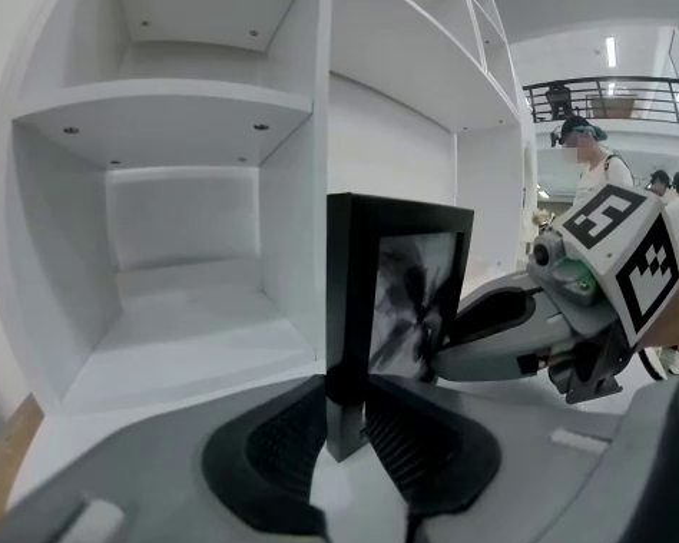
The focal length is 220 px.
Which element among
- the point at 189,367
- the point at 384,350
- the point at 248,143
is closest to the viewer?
the point at 384,350

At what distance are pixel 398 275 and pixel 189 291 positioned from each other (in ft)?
1.225

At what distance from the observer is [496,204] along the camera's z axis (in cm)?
61.6

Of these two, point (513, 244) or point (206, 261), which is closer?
point (206, 261)

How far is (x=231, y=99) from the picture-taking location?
5.26 inches

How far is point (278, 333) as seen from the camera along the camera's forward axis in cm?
25.7

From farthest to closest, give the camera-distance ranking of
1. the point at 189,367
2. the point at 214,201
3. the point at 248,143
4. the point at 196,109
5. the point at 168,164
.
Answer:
the point at 214,201 > the point at 168,164 > the point at 248,143 > the point at 189,367 > the point at 196,109

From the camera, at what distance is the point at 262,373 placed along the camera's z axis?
0.643 feet

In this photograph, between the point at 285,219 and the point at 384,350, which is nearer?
the point at 384,350

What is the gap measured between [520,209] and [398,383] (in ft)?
2.506

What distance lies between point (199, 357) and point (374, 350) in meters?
0.195

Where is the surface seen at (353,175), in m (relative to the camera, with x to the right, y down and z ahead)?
(0.032, -0.231, 0.493)

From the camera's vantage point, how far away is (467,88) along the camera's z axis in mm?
396

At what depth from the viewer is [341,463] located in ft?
0.372

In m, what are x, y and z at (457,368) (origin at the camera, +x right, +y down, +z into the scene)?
(0.084, 0.070, 0.135)

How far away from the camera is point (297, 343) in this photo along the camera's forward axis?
9.32 inches

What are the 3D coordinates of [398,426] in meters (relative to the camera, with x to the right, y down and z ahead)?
(0.024, 0.064, 0.076)

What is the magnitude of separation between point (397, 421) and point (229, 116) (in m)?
0.254

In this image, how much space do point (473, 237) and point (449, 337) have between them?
0.693 m

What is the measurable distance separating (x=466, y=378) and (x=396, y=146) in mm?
600

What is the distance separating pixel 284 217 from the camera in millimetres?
257

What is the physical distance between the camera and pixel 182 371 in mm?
174

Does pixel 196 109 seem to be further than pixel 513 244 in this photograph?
No
